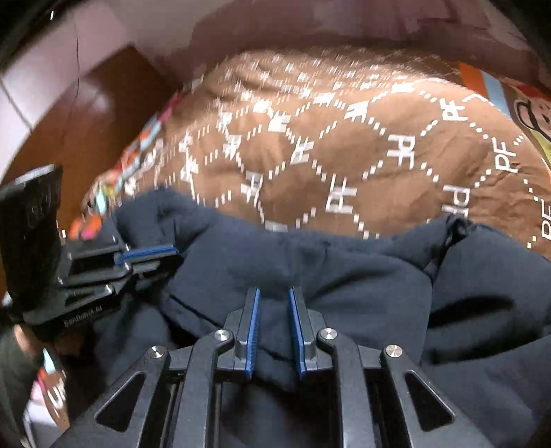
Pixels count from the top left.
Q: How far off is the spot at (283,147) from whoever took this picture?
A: Somewhere near 23.3 cm.
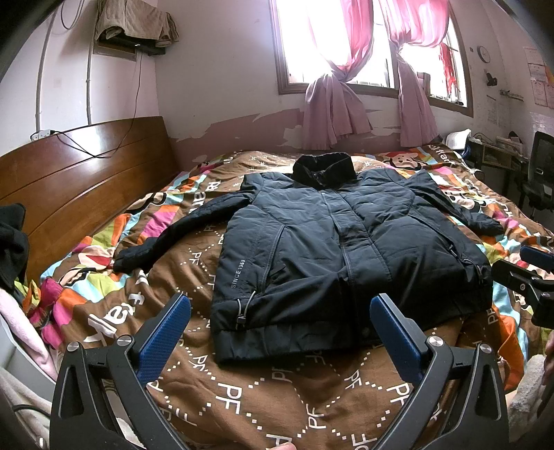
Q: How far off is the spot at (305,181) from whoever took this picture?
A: Somewhere near 67.5 cm.
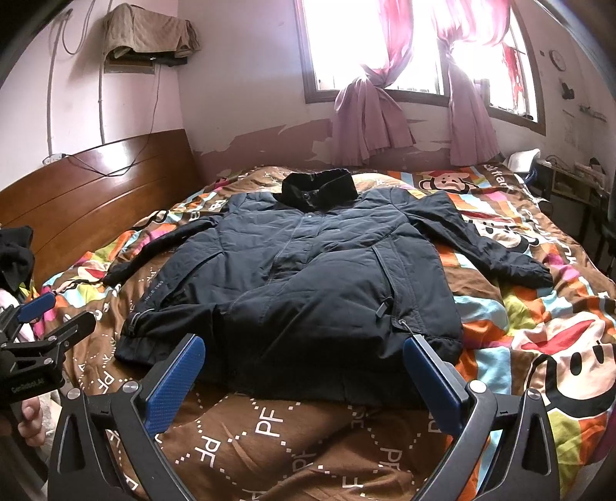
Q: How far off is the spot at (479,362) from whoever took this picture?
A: Somewhere near 24.7 cm.
